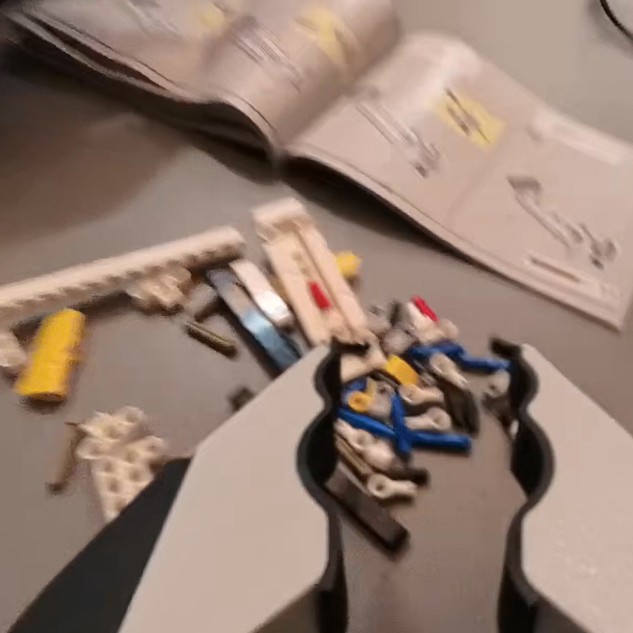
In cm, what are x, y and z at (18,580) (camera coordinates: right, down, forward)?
(-9.3, 8.8, 19.0)

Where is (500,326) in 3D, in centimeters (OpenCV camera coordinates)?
(8.4, 0.5, 23.0)

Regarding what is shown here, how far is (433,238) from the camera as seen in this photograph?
10.16 inches

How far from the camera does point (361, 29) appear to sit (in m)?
0.323

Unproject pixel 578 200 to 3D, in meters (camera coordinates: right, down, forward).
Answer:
(0.138, -0.060, 0.268)

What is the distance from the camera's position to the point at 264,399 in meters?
0.111

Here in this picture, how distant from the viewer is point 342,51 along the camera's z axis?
315 mm

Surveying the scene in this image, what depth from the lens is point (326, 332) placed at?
0.225 meters

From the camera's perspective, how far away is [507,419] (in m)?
0.201

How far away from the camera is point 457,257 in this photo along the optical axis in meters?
0.255

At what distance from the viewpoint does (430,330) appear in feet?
0.735

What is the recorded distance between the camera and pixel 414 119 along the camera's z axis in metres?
0.291

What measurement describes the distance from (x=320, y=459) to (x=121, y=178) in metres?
0.238
